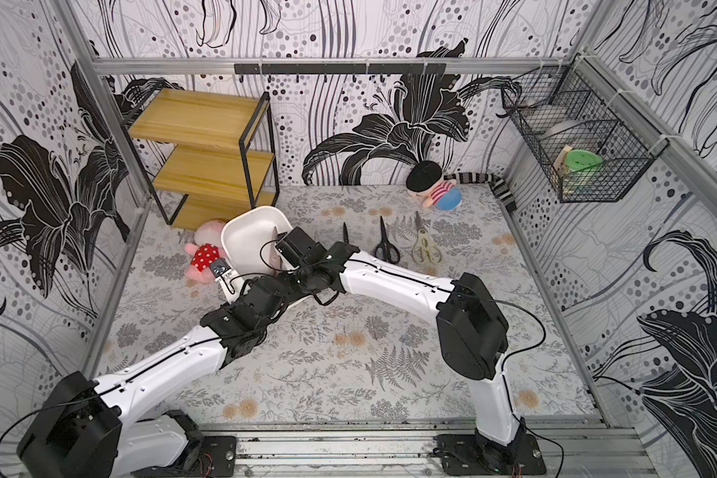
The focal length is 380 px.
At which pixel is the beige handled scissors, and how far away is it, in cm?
(423, 250), 106.7 cm
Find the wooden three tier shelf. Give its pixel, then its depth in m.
(201, 158), 1.068 m
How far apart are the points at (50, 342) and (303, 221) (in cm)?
69.8
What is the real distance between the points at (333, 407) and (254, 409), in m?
0.172
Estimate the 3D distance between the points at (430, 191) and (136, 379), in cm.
96.0
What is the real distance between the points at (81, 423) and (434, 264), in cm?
86.5
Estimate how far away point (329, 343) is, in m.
0.907
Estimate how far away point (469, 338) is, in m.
0.500
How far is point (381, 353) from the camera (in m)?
0.887
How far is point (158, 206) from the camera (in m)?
1.056
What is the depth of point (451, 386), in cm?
83.9
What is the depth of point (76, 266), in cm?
91.1
